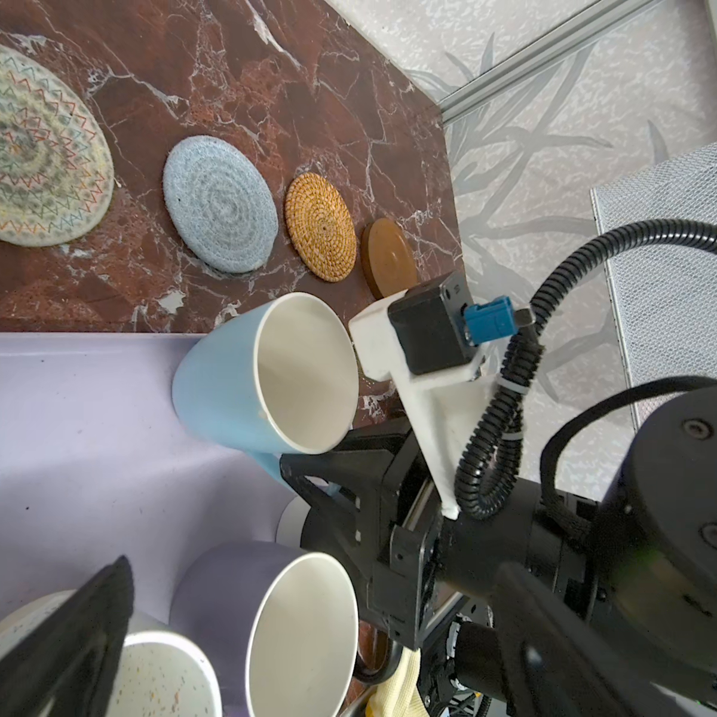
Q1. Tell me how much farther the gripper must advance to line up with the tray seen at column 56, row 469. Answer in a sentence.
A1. Measured along the approach axis, the fingertips are short of the tray seen at column 56, row 469 by 4.4 inches.

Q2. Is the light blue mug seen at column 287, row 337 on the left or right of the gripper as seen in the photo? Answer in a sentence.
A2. With the gripper as reference, the light blue mug seen at column 287, row 337 sits to the left.

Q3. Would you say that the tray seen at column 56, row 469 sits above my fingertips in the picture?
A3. Yes.

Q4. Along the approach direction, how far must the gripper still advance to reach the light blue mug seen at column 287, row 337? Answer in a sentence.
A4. The forward distance from the fingertips along the approach axis to the light blue mug seen at column 287, row 337 is 7.0 inches.

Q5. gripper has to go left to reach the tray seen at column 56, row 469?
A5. yes

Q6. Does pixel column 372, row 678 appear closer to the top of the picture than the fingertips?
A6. No.

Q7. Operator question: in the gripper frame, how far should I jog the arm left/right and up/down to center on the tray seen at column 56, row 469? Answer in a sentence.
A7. The gripper should go 5.4 inches to the left and 2.5 inches down.

